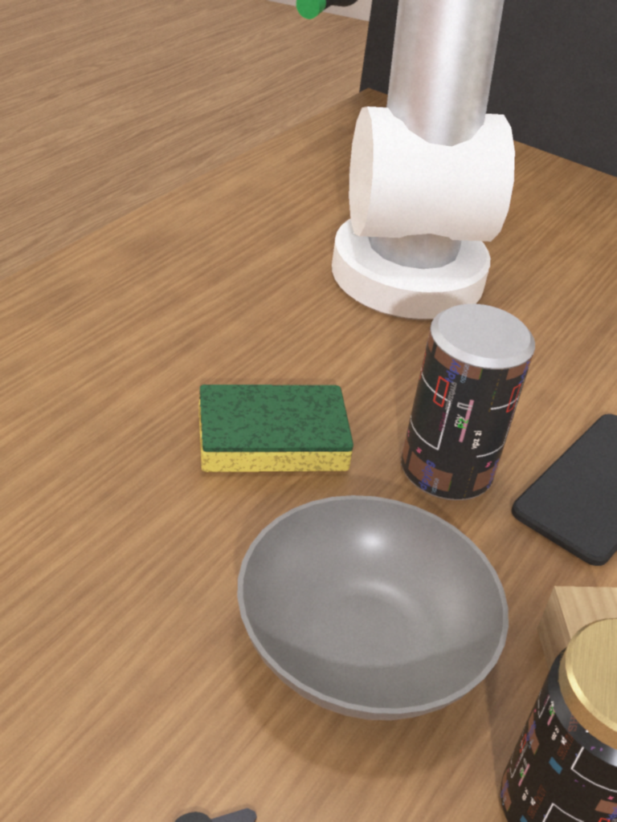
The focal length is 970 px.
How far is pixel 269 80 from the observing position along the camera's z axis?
3.127 m

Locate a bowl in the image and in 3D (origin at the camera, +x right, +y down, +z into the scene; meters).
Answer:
(372,607), at (0.038, 0.117, 0.583)

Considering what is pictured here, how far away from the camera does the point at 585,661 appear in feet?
1.398

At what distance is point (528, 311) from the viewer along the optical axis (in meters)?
0.853

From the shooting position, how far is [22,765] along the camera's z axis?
489 millimetres

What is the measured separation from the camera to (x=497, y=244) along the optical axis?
938mm

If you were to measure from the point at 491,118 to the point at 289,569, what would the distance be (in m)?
0.419

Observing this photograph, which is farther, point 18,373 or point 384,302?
point 384,302

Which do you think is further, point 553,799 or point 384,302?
point 384,302

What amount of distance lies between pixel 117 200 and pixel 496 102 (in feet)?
4.967

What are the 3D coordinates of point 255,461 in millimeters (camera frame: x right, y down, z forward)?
(-36, 34, 657)

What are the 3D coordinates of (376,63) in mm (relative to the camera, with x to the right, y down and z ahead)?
(82, -420, 1176)

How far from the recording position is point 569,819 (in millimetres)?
446

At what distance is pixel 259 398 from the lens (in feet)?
2.254

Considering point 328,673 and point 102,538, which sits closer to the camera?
point 328,673

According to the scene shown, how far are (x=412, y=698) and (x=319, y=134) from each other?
72.4cm

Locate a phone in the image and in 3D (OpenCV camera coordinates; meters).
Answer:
(578,496), at (0.185, 0.059, 0.669)

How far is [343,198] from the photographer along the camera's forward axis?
0.976 meters

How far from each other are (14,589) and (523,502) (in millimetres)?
332
